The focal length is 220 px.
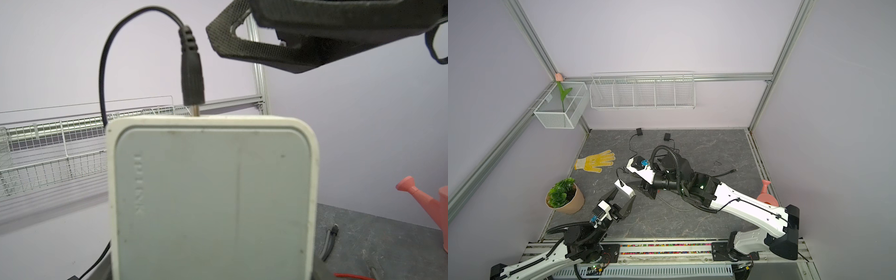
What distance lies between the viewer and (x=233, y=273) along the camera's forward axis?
0.242 feet

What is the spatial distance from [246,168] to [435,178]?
2.554 feet

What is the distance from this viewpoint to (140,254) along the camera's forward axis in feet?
0.23

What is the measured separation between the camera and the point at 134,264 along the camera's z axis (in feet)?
0.23

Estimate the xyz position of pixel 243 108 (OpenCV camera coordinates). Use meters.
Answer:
(0.076, -0.126, 0.961)

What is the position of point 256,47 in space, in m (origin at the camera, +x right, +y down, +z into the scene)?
(0.017, -0.047, 0.120)

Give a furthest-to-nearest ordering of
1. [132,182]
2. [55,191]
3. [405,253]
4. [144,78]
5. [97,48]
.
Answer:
1. [144,78]
2. [97,48]
3. [55,191]
4. [405,253]
5. [132,182]

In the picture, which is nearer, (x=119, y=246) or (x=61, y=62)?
(x=119, y=246)

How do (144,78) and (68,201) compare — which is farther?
(144,78)

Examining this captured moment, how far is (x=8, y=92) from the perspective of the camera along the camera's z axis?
0.48m

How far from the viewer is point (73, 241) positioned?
57.1 cm

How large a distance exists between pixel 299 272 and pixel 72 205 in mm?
677

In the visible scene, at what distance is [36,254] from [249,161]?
704 millimetres

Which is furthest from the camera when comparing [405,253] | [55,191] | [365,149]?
[365,149]

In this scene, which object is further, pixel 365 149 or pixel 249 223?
pixel 365 149

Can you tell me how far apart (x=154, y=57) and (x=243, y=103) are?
1.282 feet

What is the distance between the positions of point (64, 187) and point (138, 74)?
36.9 centimetres

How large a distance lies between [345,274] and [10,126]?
0.79 meters

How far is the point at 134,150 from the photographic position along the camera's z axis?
0.218 feet

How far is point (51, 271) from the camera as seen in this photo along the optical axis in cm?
53.7

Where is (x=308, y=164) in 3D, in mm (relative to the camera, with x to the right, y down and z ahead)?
(26, 7, 73)

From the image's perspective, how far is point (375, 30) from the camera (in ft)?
0.31

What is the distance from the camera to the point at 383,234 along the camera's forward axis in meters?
0.59
